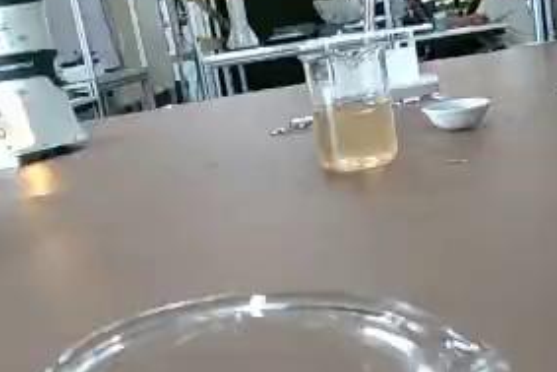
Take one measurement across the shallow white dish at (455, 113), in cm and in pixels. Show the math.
True size ≈ 5.6 cm
Edges: (428, 116), (485, 112)
Size in pixels = √((485 - 428)² + (116 - 112)²) = 57 px
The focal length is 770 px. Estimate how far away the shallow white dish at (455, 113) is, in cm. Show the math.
Depth = focal length · true size / size in pixels = 770 · 5.6 / 57 = 75.6 cm
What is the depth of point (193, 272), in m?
0.43
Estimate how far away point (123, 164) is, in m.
0.93
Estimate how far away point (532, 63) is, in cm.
134.9
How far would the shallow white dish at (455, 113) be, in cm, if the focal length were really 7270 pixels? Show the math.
Depth = focal length · true size / size in pixels = 7270 · 5.6 / 57 = 714.2 cm
